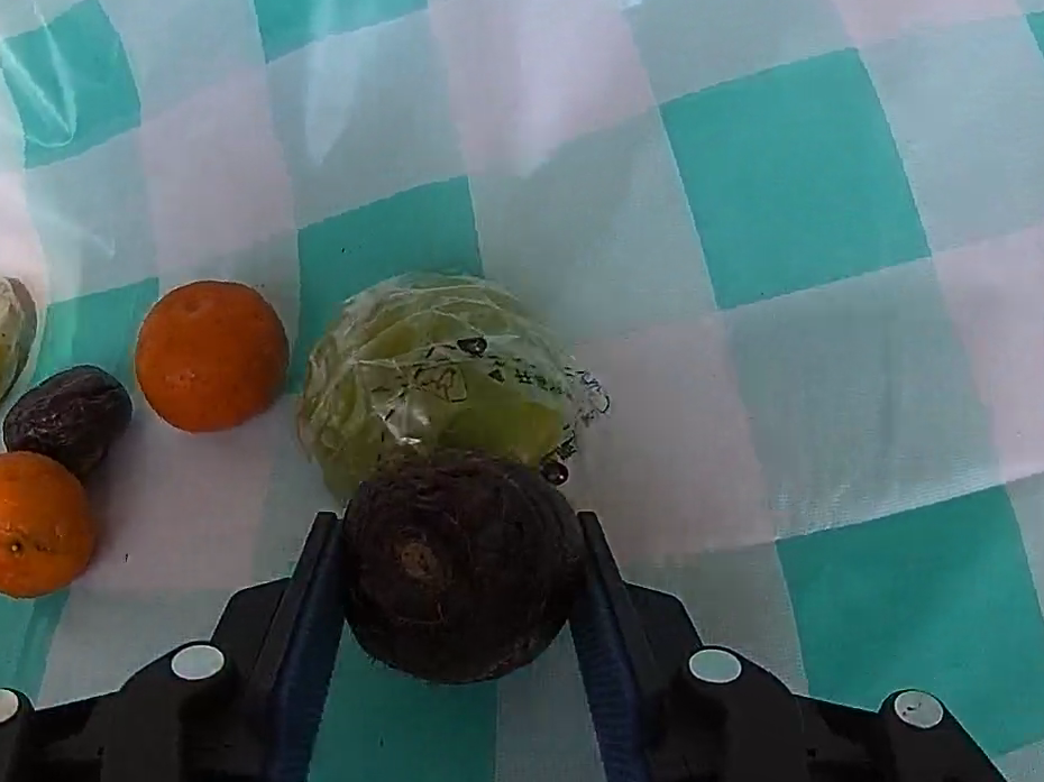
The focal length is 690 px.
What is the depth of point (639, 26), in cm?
17.1
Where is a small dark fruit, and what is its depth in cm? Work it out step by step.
Position in the image: (464, 553)
Edge pixels: (346, 567), (583, 567)
Span in the image = 583 − 346 = 237 px
Physical span ≈ 3.7 cm
Depth = focal length × physical span ÷ span in the image = 690 × 3.7 ÷ 237 = 10.8 cm
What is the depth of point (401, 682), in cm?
12.6
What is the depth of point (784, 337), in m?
0.147
